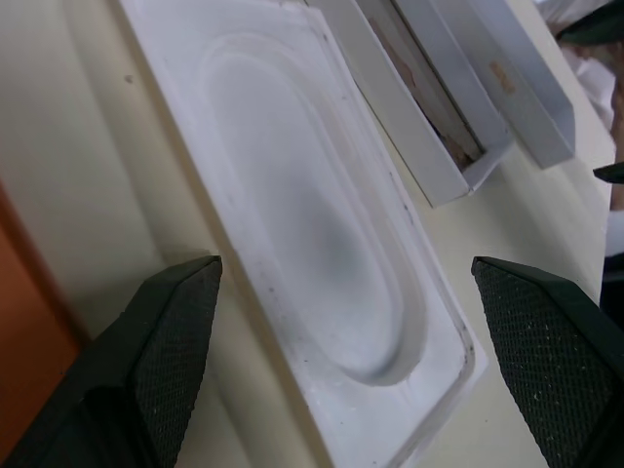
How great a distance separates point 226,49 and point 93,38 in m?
0.042

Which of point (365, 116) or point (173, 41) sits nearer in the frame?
point (173, 41)

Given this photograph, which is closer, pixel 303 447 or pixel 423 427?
pixel 303 447

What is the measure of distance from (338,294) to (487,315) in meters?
0.047

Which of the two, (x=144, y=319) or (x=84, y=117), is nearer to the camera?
(x=144, y=319)

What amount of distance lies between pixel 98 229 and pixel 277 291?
0.047 metres

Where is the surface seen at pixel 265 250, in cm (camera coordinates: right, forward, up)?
(-1.4, 11.1, -0.4)

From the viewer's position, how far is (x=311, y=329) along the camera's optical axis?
113 millimetres

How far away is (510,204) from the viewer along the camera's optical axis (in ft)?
0.863

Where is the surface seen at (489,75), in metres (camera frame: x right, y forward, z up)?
(0.140, 0.307, 0.128)

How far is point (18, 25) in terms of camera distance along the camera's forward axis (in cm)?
9.5

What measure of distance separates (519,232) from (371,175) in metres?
0.153

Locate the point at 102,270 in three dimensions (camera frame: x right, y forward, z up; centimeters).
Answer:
(-4.8, 8.6, -0.8)

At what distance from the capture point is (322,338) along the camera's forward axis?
114 mm

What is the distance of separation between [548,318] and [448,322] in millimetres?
90

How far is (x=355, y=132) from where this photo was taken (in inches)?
6.35

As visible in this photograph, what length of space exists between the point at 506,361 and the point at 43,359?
3.80 inches

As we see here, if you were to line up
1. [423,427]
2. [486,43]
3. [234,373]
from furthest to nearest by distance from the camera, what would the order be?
[486,43]
[423,427]
[234,373]

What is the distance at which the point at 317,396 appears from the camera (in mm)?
106

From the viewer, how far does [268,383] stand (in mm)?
101

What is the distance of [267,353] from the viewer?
10.3 cm

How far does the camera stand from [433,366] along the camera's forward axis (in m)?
0.142

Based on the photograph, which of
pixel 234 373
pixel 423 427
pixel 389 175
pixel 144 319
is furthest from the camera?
pixel 389 175
